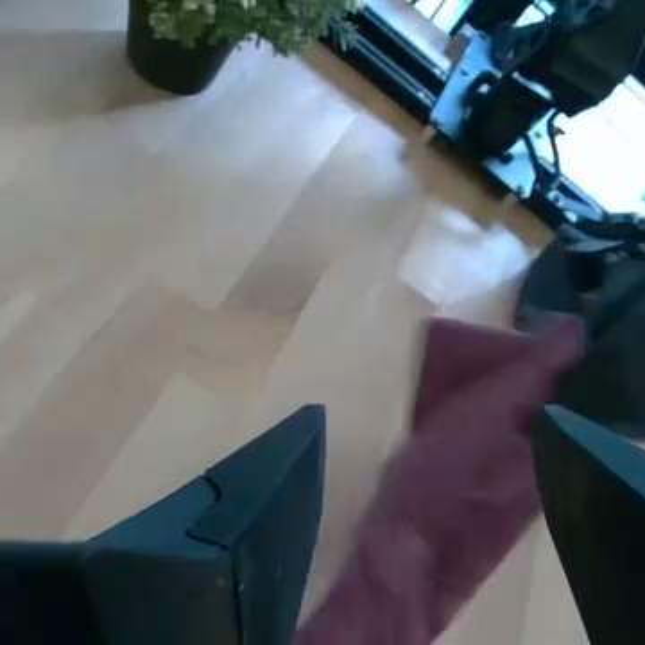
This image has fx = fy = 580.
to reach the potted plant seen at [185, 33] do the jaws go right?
no
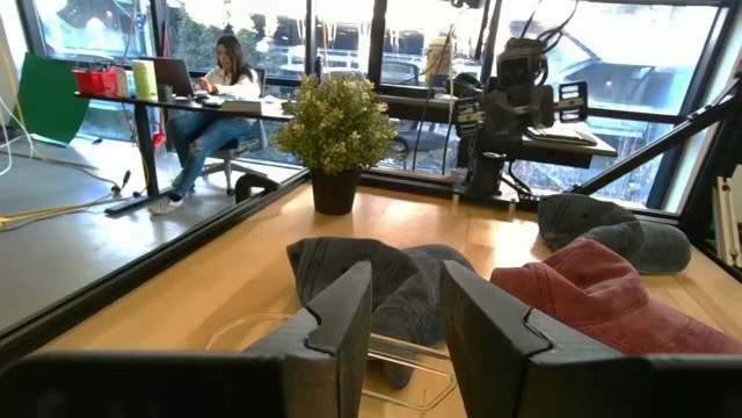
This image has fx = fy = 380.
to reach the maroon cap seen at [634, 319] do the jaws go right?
yes
